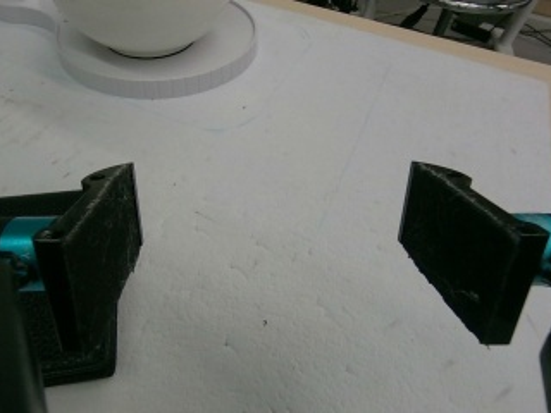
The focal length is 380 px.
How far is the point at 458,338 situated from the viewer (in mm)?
178

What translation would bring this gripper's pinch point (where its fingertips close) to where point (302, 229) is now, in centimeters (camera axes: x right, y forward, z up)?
(1.6, 9.4, -0.6)

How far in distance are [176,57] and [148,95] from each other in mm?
40

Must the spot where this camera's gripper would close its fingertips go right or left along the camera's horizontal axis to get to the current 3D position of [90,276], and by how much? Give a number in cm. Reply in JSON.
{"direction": "left", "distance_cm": 3.8}

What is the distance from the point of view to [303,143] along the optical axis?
0.827 ft

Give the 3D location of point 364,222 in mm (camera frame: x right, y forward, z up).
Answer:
(49, 215, -9)

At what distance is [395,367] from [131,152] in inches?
7.37

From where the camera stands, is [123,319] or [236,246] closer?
[123,319]

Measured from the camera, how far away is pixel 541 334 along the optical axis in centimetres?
18.3

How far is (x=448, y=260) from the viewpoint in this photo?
0.316ft

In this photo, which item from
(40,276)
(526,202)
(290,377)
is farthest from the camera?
(526,202)

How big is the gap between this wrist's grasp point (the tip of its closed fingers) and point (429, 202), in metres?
0.044

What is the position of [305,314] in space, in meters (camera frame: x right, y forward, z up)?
(0.013, 0.176, -0.050)

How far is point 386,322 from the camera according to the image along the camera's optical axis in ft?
0.584

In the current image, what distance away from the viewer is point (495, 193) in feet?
0.789

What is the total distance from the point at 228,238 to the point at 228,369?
6.7 centimetres

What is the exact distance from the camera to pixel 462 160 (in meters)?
0.257

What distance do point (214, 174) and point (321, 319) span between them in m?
0.105

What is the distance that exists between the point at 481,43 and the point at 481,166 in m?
1.842

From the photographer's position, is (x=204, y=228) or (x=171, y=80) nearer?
(x=204, y=228)

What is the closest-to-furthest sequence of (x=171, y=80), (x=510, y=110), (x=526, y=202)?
1. (x=526, y=202)
2. (x=171, y=80)
3. (x=510, y=110)

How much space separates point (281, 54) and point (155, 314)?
0.809 feet

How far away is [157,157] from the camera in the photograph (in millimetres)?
229

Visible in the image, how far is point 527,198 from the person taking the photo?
9.48 inches

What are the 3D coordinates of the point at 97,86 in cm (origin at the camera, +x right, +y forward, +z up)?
(-13.2, 26.5, 8.9)

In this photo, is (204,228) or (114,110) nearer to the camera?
(204,228)

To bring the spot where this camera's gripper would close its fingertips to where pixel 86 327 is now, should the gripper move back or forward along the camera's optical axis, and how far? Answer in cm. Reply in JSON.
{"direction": "back", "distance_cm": 3.7}
